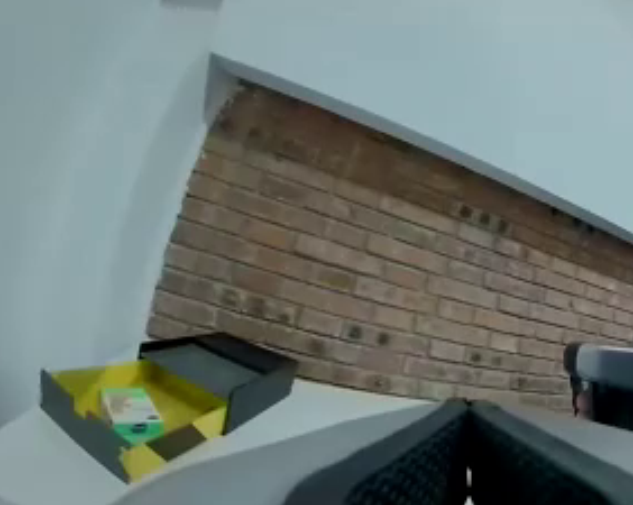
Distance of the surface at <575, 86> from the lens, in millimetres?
approximately 792 mm
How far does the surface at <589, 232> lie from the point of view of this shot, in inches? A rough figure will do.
approximately 37 in
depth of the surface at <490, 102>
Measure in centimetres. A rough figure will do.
approximately 78 cm
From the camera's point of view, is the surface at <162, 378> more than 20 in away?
yes
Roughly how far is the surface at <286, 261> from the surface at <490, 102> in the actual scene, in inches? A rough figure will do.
approximately 27 in
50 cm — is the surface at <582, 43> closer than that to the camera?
no
